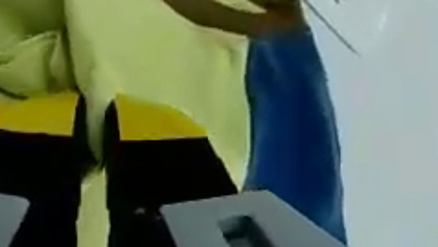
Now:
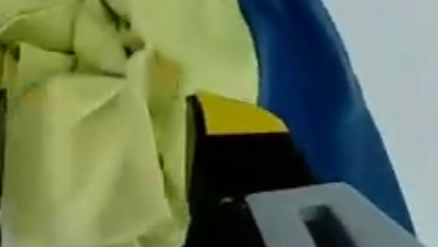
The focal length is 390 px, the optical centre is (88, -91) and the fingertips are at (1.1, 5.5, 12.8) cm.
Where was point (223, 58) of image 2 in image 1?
[218, 135]
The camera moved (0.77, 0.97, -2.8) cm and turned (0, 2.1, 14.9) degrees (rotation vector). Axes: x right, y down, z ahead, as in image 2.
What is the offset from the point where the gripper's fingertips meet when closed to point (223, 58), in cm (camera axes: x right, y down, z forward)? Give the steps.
Same point in image 1: (218, 135)
Lens distortion: too large to triangulate
Estimated depth ≈ 17.0 cm
Right of the camera ≈ 6.5 cm
Down from the camera ≈ 7.1 cm
From the fingertips = (right, down, depth) − fingertips = (6.5, 7.1, 17.0) − (1.1, 5.5, 12.8) = (5.4, 1.6, 4.2) cm
Between the fingers? no
